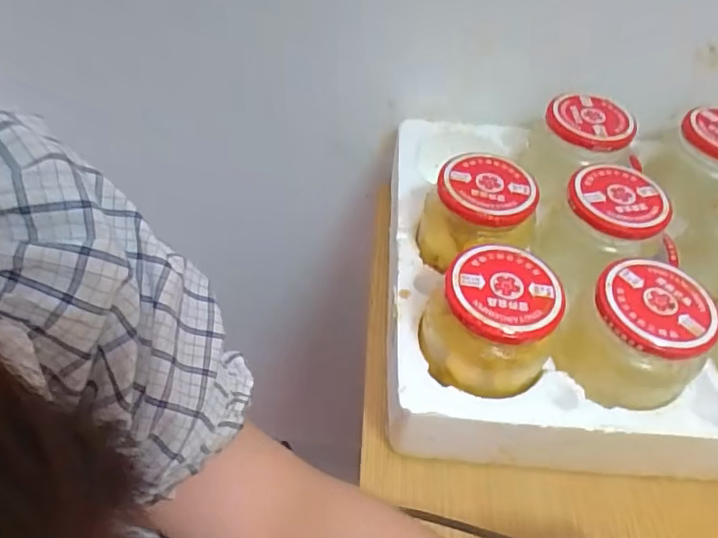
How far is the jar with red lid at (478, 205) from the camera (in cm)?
41.2
